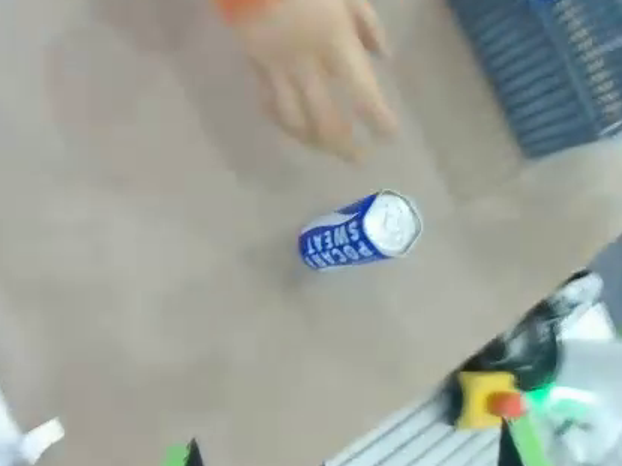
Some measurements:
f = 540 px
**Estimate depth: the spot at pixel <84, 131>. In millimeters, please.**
453 mm

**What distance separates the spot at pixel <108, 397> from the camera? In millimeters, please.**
424 mm

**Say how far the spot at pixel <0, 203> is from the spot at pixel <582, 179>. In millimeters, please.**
725 mm

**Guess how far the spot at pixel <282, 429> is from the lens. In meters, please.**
0.483 m

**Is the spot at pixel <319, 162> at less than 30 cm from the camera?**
no

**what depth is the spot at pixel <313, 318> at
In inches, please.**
20.2 in

